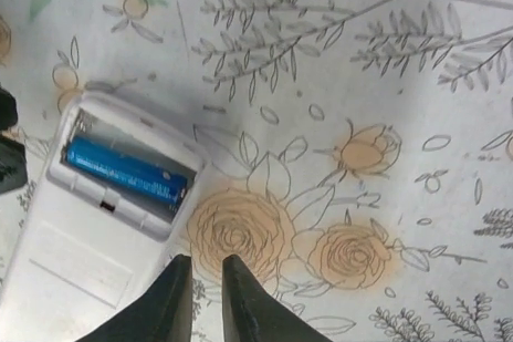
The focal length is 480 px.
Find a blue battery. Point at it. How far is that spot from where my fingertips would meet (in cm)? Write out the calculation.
Where the fingertips would meet: pixel (206, 266), depth: about 14.9 cm
Blue battery: pixel (102, 162), depth: about 16.5 cm
Ahead = object depth - fingertip depth = 16.5 - 14.9 = 1.6 cm
Right of the fingertips: about -3.6 cm
Down from the fingertips: about -3.4 cm
Total distance = sqrt(ahead^2 + right^2 + down^2) = sqrt(1.6^2 + (-3.6)^2 + (-3.4)^2) = 5.2 cm
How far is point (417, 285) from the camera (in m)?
0.172
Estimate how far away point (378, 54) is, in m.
0.149
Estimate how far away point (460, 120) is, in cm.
15.0
